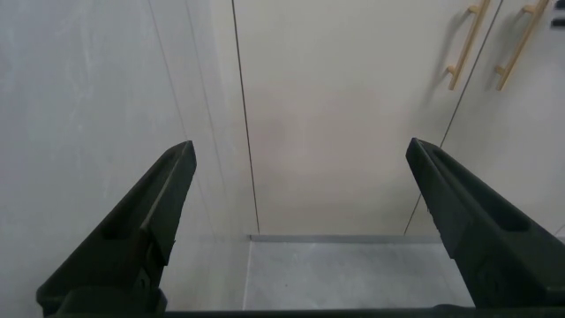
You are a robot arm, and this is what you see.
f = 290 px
- Give an estimate of the distance between the floor at [344, 275] and the point at [444, 49]. I need it in millimeters. A rough figure will do.
- 593 mm
- What is the depth value of the point at [282, 62] (millimeters)? A rough figure will do.
- 449 mm
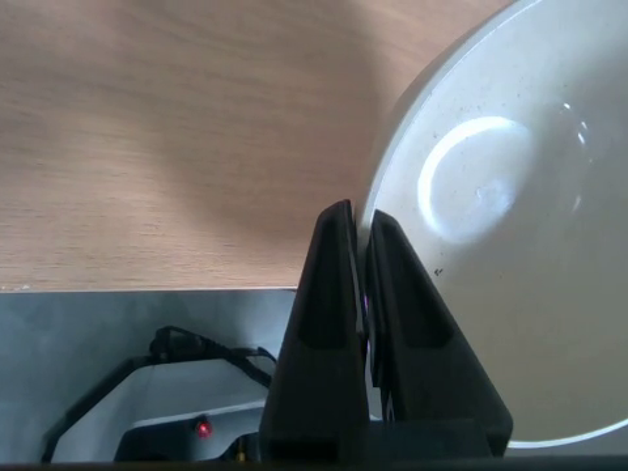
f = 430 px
- Give an estimate of the distance between the point at [567, 420] and the large bowl at [563, 236]. I need it in millimeters. A rough figure will do.
- 69 mm
- What is the depth value of the point at [506, 281] (millimeters)? A rough figure will do.
- 166 mm
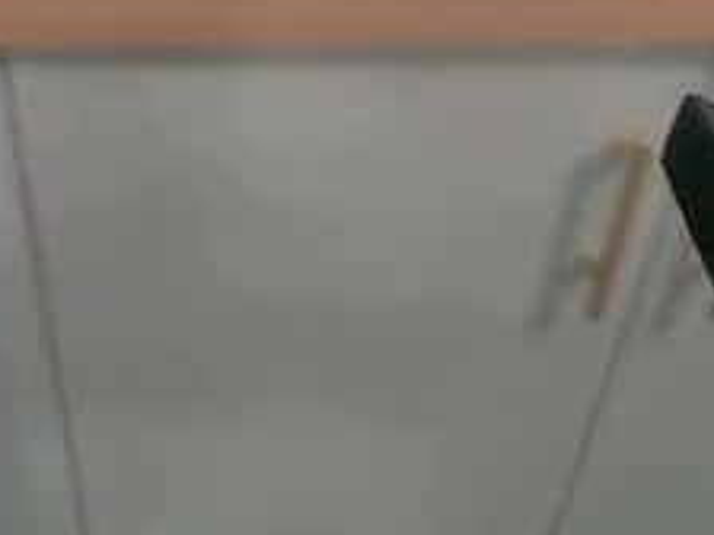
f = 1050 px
- Give an estimate of the distance between the point at [546, 418] and the point at [116, 227]. I need it in millimeters. A rough figure will do.
- 351 mm
- What is the depth value of the cabinet doors at [594, 224] (millimeters)? A rough figure will do.
- 629 mm
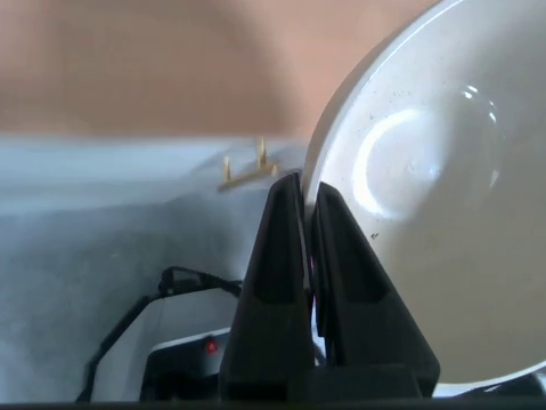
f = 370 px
- Give an estimate of the distance between the point at [89, 220] and the bowl at [485, 193]. I need it in millimeters. A rough figure will do.
- 839 mm
- What is the depth value of the bowl at [485, 193] (millimeters)? A rough figure will do.
- 161 mm
